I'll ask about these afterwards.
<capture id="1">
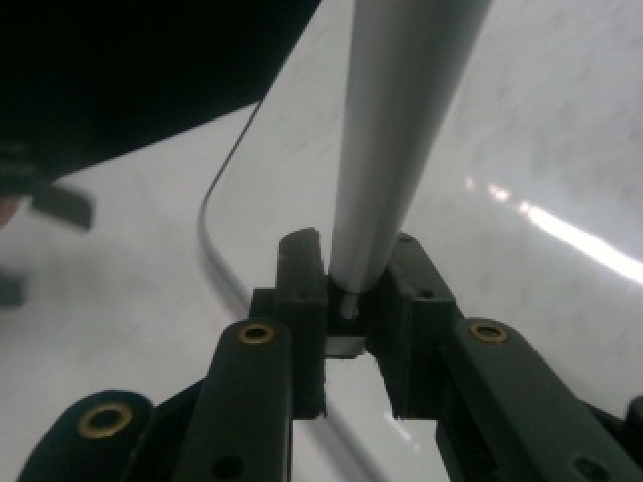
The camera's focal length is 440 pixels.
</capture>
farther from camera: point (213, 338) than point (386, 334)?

Yes.

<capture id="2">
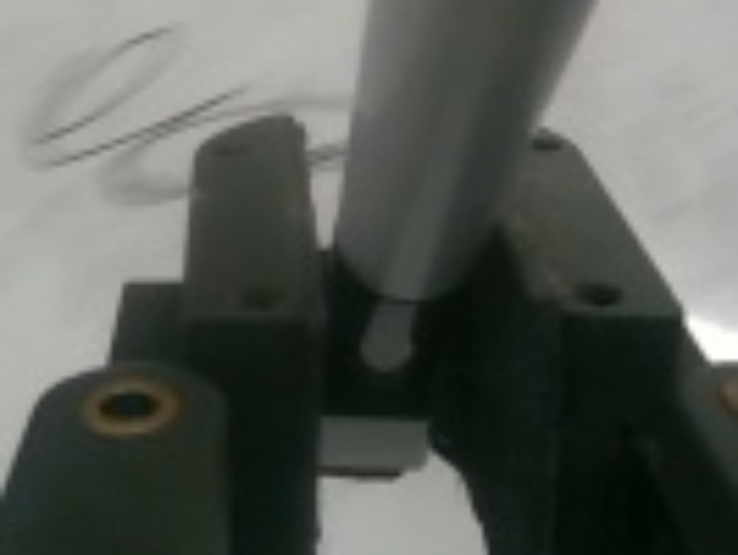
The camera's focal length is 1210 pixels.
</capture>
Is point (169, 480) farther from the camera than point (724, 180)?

No.

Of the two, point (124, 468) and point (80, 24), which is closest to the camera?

Point (124, 468).

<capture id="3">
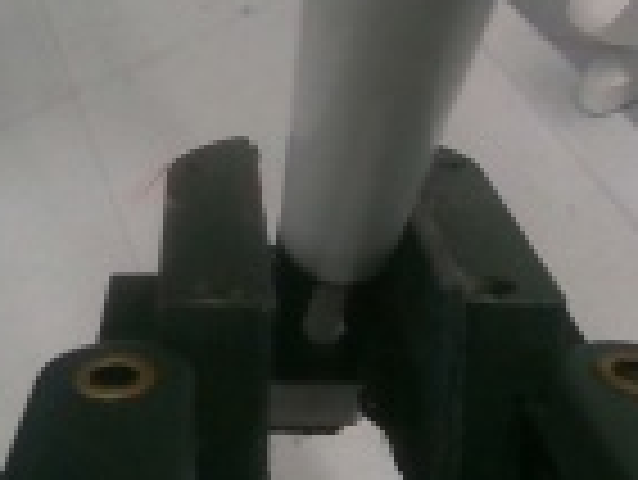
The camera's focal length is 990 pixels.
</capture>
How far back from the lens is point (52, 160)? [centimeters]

I'd estimate 23.8 centimetres.

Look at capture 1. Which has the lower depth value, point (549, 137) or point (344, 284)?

Point (344, 284) is nearer.

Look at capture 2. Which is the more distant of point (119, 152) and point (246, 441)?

Point (119, 152) is further.

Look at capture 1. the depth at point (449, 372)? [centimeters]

About 7.3 centimetres.

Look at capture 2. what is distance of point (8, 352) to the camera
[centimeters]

The camera is 22.5 centimetres from point (8, 352).

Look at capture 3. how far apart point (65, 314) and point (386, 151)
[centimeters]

approx 15.6 centimetres

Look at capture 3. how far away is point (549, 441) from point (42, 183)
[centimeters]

approx 18.6 centimetres

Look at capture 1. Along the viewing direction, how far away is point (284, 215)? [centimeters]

Point (284, 215) sits about 24.7 centimetres away.

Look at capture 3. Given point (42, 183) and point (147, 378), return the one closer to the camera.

Point (147, 378) is closer.

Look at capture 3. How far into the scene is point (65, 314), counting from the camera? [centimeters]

Somewhere near 21.1 centimetres.

